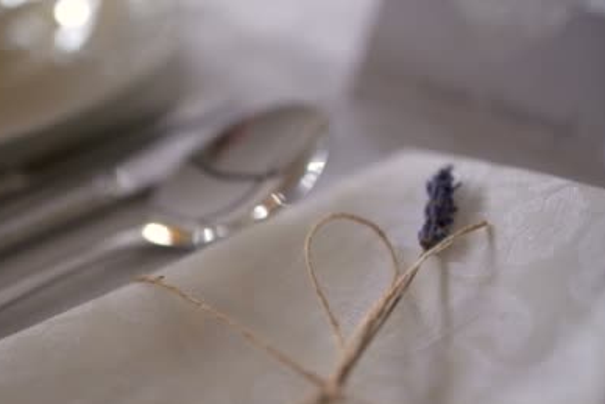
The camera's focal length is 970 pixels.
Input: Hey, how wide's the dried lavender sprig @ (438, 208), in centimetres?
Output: 1.0 centimetres
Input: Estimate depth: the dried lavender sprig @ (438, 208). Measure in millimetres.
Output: 321 millimetres
